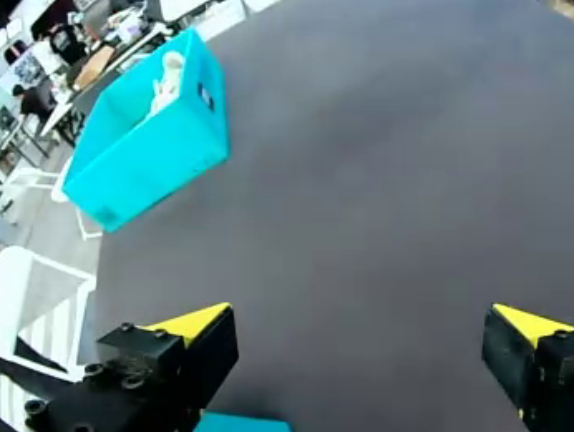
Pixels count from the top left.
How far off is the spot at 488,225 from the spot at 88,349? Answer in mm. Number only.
1258

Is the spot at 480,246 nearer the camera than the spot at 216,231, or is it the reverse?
spot at 480,246

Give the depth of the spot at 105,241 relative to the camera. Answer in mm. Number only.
636

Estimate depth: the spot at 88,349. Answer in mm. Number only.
1034

